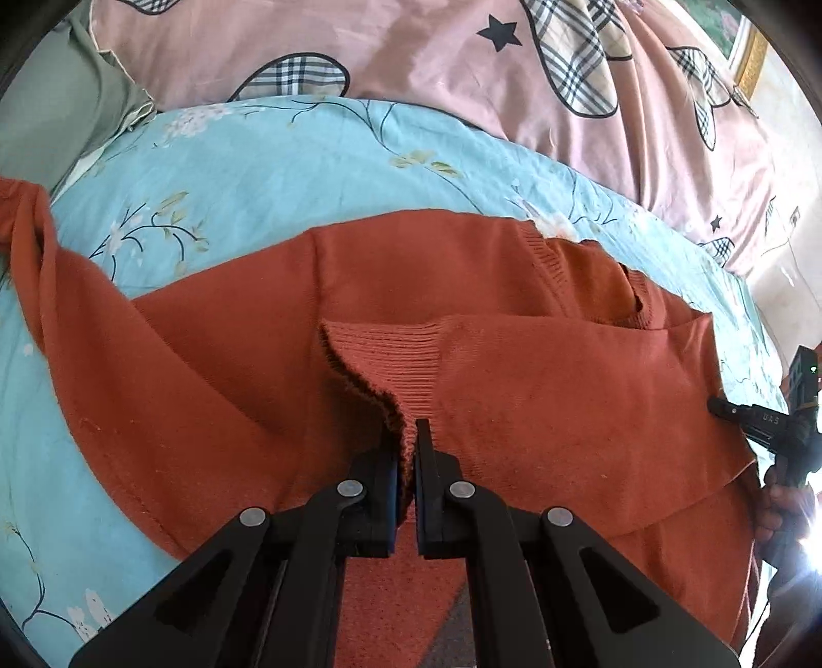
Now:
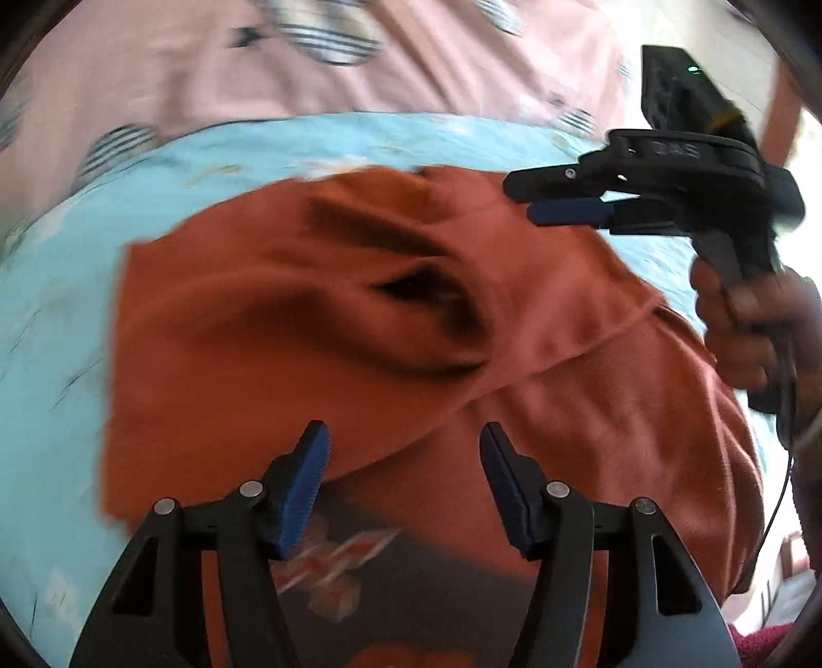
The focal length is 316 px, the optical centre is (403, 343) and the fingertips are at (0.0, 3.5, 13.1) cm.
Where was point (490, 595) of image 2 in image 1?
out of view
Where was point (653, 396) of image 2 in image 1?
[716, 554]
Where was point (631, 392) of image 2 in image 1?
[706, 547]
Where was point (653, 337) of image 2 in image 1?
[729, 504]
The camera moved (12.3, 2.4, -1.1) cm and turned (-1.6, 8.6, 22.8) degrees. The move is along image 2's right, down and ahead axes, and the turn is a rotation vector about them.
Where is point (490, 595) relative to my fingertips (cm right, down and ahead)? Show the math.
Match in image 1: out of view, so can't triangulate
Depth by eye ≈ 11.1 cm
Right of the camera ≈ 4.2 cm
Down from the camera ≈ 12.0 cm
Offset = (right, down, depth) − fingertips = (4.2, 12.0, 11.1) − (0.0, 3.5, 13.1) = (4.2, 8.5, -2.0) cm
Between the fingers? no
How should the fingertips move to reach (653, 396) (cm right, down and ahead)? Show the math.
Match in image 1: (716, 554)
Lens distortion: too large to triangulate
Depth by eye ≈ 17.9 cm
Right of the camera ≈ 18.7 cm
Down from the camera ≈ 4.0 cm
Offset = (right, down, depth) − fingertips = (18.7, 4.0, 17.9) − (0.0, 3.5, 13.1) = (18.7, 0.5, 4.8) cm
Between the fingers? no
